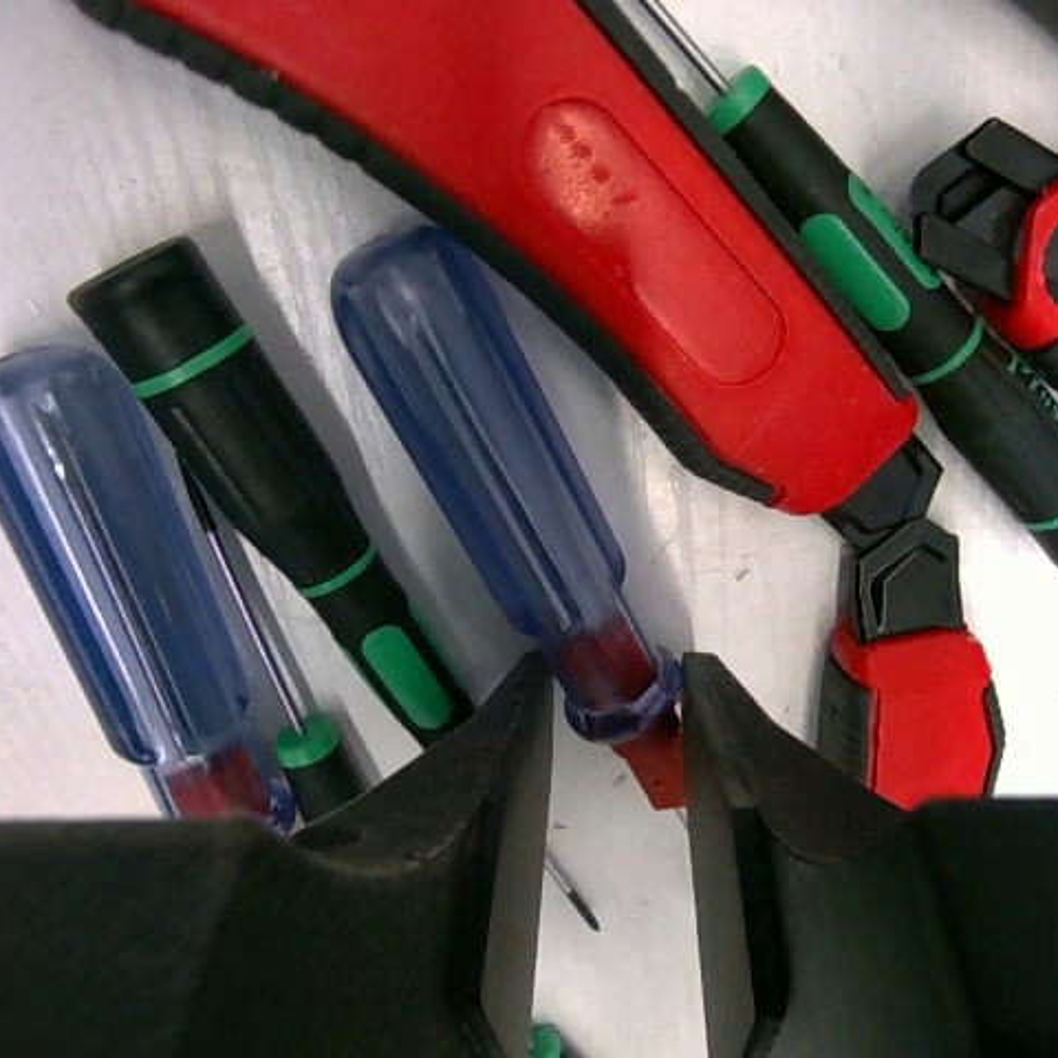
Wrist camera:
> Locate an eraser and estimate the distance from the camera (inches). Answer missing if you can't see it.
missing
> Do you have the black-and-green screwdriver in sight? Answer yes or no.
Yes.
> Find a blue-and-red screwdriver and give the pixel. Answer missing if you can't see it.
column 486, row 463
